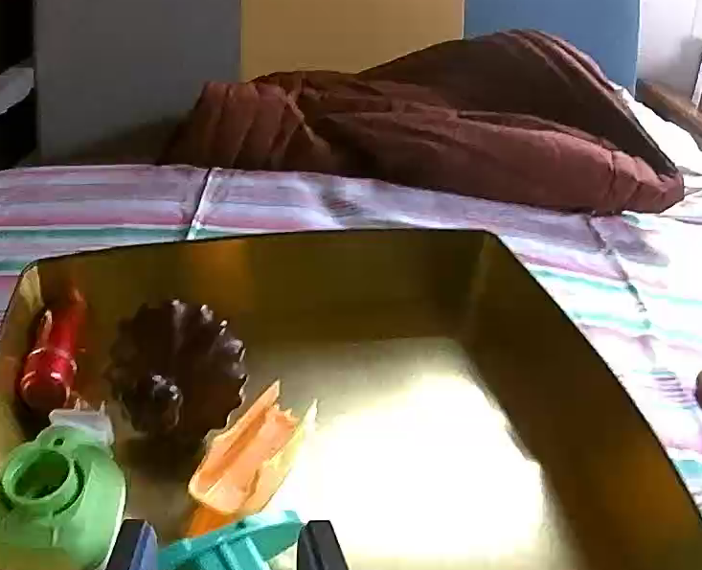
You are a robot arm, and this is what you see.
**Depth ordering question: point column 209, row 148 in front of the gold tray at pixel column 650, row 507 relative to the camera?**
no

**How much more depth does point column 549, row 165 have than point column 25, row 251?**
5.1in

**From where the camera sits, does point column 246, row 41 lie nearer than point column 651, row 385?**
no

